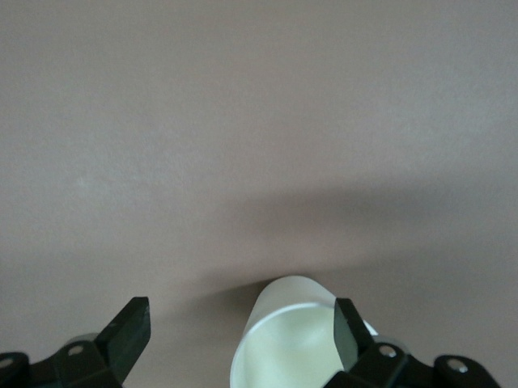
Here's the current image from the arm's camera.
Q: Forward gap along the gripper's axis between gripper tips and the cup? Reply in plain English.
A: About 5.3 centimeters along the axis.
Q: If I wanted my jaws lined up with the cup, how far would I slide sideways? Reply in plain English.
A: Around 2.8 centimeters right.
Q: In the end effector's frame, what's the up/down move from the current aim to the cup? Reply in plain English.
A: The cup is 5.1 centimeters down.
